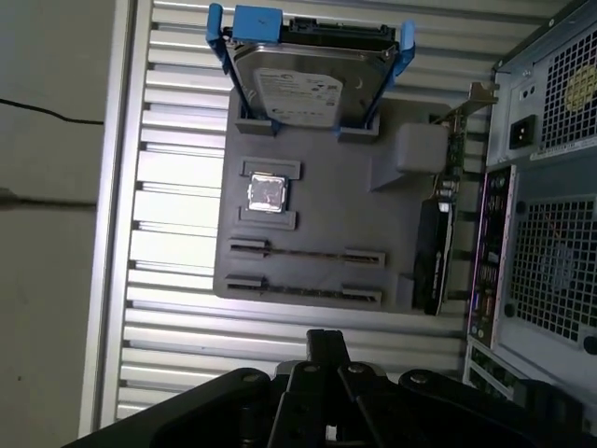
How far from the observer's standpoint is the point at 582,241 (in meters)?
0.224

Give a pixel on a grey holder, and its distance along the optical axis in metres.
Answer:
(326, 205), 0.354 metres

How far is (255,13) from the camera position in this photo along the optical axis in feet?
0.664

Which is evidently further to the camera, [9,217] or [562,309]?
[9,217]

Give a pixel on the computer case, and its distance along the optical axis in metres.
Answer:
[549, 232], 0.256 metres

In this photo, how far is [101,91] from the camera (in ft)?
3.856

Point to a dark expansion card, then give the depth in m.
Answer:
[434, 252], 0.284 m

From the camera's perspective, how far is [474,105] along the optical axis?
0.806 feet

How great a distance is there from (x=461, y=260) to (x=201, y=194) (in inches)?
10.43

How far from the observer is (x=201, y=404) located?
0.092 metres

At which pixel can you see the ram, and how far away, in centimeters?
(304, 289), 35.3 centimeters

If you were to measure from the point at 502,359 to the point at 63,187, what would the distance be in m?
1.305

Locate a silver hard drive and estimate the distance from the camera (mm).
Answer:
(304, 89), 258 mm

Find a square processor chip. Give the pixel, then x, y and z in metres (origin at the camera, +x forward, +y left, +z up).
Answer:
(269,195), at (0.343, 0.028, 0.030)

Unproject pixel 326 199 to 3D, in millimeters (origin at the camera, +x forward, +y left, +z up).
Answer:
(353, -26, 27)

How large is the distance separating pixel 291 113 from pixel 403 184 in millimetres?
127

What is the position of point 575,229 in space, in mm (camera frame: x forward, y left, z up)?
(231, -175, -1)

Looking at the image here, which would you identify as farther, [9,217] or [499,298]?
[9,217]

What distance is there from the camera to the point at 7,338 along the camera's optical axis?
3.853ft

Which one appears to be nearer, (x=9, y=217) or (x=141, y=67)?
(x=141, y=67)

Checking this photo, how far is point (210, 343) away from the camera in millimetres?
364

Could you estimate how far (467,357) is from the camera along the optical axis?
13.72 inches

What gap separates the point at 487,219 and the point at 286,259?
7.50 inches
